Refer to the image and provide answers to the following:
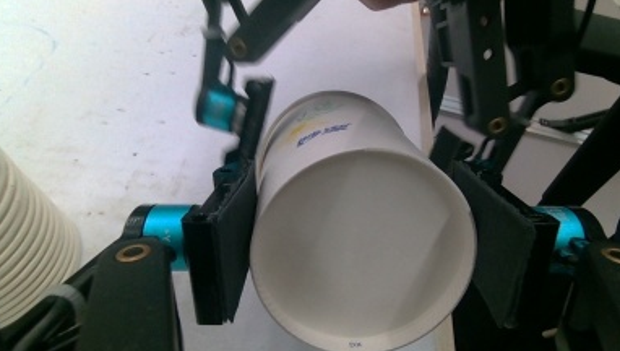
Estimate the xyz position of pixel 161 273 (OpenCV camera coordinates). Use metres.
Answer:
(-0.026, 0.018, 0.063)

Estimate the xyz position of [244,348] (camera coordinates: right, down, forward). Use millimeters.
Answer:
(-33, 87, 176)

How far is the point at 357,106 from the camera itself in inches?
4.38

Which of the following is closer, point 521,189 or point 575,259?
point 575,259

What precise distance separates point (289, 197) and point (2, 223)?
13.2cm

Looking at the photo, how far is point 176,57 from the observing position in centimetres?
30.1

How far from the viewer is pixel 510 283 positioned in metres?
0.07

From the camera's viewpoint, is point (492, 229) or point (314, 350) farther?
point (314, 350)

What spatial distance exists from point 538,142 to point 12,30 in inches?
49.55

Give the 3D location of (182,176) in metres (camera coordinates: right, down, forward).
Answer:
(-0.083, 0.001, 0.233)

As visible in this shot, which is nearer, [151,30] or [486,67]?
[486,67]

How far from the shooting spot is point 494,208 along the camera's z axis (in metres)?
0.08

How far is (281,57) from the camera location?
0.32 meters

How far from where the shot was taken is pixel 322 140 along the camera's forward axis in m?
0.09

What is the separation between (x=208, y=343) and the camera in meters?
0.18

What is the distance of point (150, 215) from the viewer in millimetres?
82

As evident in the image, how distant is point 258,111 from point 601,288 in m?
0.10

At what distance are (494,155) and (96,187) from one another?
0.728 feet

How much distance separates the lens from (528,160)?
105.0 cm

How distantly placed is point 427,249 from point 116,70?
291 millimetres

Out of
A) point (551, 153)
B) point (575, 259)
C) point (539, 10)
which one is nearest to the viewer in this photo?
point (575, 259)

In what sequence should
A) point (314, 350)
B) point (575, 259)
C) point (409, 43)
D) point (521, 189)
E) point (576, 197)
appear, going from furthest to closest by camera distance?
point (521, 189) → point (576, 197) → point (409, 43) → point (314, 350) → point (575, 259)
